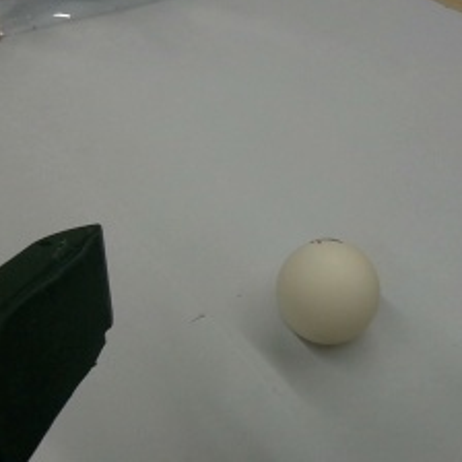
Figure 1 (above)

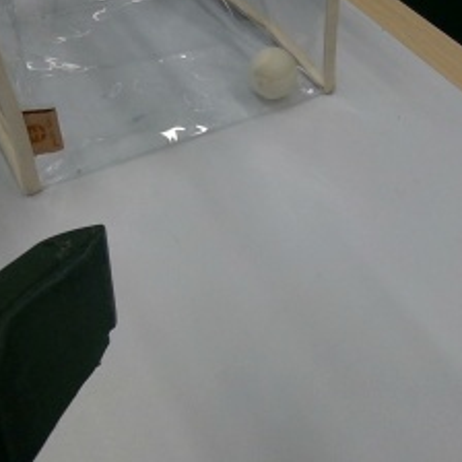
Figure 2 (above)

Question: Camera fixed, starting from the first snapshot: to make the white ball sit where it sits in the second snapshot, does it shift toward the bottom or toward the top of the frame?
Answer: toward the top

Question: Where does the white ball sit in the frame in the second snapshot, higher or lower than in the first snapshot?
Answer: higher

